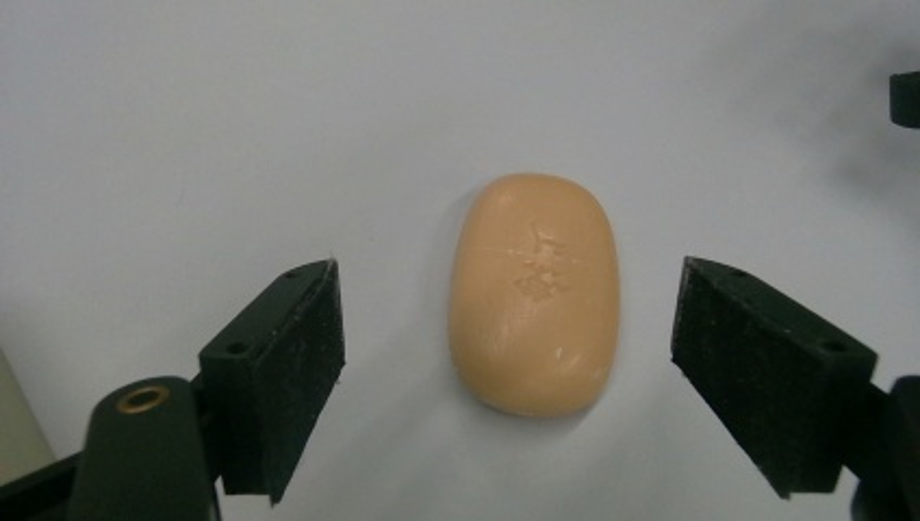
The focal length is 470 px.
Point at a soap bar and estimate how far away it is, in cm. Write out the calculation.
Position in the image: (534, 281)
Endpoints: (533, 174), (533, 415)
Size in the image = 415 - 174 = 241 px
Real size ≈ 8.6 cm
Distance = focal length * real size / size in the image = 470 * 8.6 / 241 = 16.8 cm
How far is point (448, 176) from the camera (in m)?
0.203
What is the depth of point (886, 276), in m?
0.190
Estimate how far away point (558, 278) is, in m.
0.154
